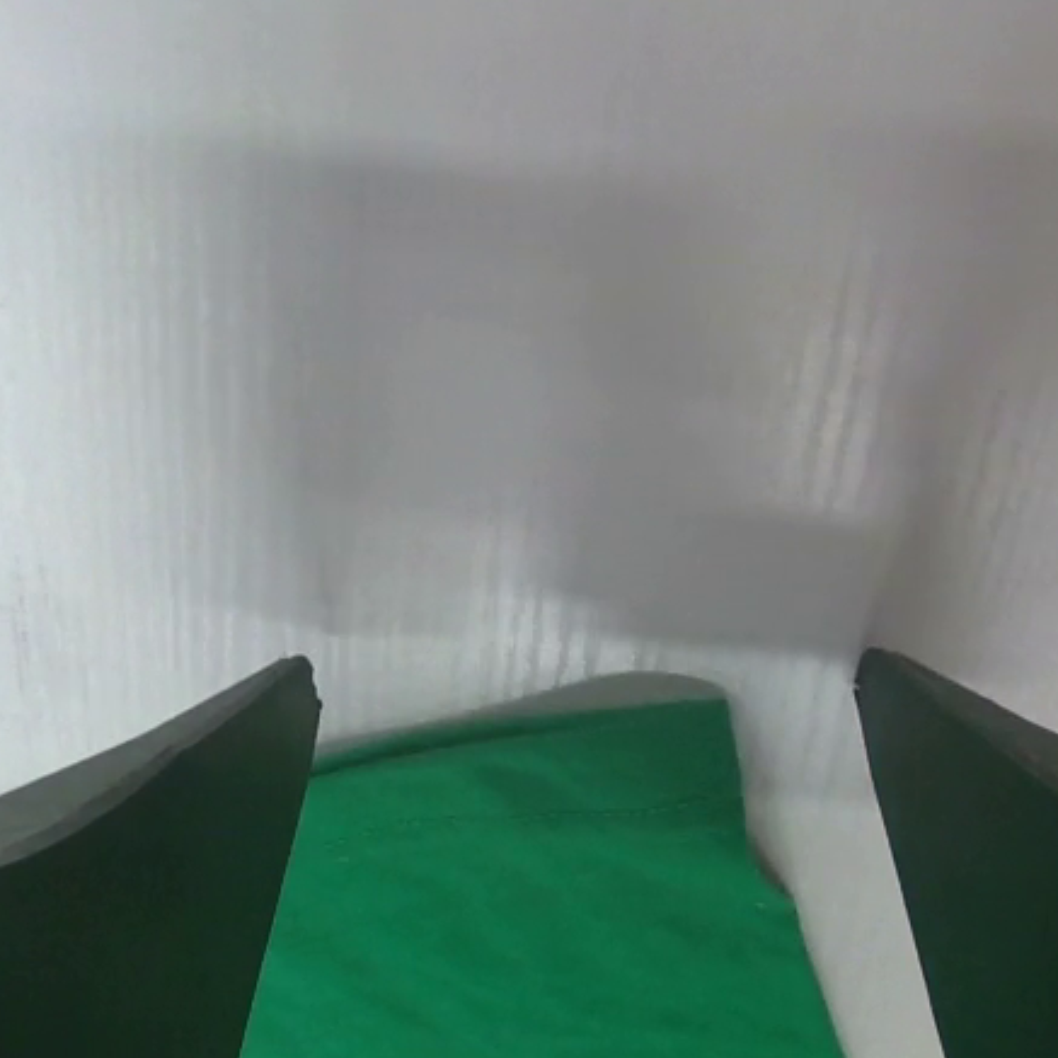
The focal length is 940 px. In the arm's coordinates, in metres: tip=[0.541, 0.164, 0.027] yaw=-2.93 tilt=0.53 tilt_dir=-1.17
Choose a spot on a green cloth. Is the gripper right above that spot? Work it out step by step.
Green cloth: pixel (533, 940)
Spot straight below the gripper: (589, 644)
Offset right in the picture ≈ -0.011 m
Offset up in the picture ≈ -0.064 m
Picture right, in the arm's axes = (cos(yaw), sin(yaw)) = (cos(-2.93), sin(-2.93)) = (-0.978, -0.210)
Picture up, in the arm's axes = (-sin(yaw), cos(yaw)) = (0.210, -0.978)
Move = offset right × picture right + offset up × picture up = -0.011 × (-0.978, -0.210) + (-0.064) × (0.210, -0.978) = (-0.003, 0.065) m
Target = tip + move = (0.541, 0.164) + (-0.003, 0.065) = (0.538, 0.229) m
Distance to move = √((-0.003)² + 0.065²) = 0.065 m
Lined up (within 0.02 m)? 0.065 ≥ 0.02, so no
